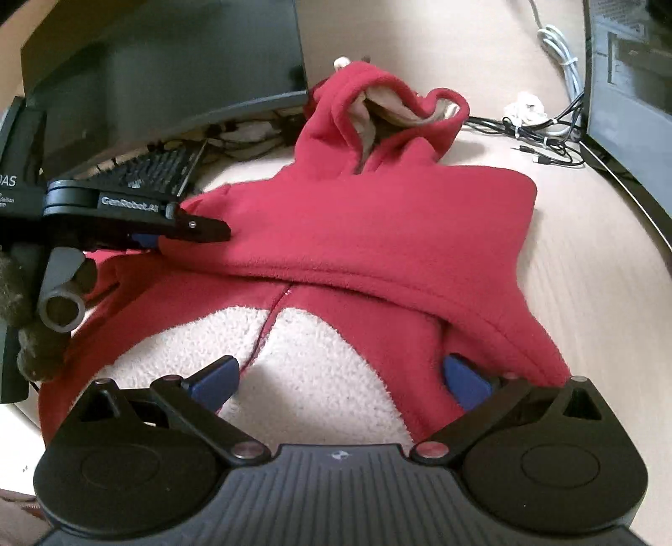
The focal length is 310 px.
Query: When you look at this photo, can you tell me which of the two, the surface at column 560, row 102 or the surface at column 595, row 356, is positioned farther away from the camera that took it?
Result: The surface at column 560, row 102
Query: Distance of the surface at column 119, row 111 from the lens? Roughly is fine.
Result: 14 in
Query: Which one is closer up, the surface at column 223, row 369 or the surface at column 113, row 135?
Result: The surface at column 223, row 369
Query: From where this photo was taken, how far away is the surface at column 218, row 64? Roughly is fine.
Result: 11 in
Query: Please tell me the depth of the surface at column 271, row 408 as seen from the camera. Roughly is fine.
Result: 5 in
Query: Based on this photo, what's the distance between the surface at column 218, row 64 and the surface at column 560, row 102? Roughly is fine.
Result: 19 in
Query: How far from the surface at column 119, row 111 is the surface at column 113, row 135? Roughly is fine.
Result: 2 in
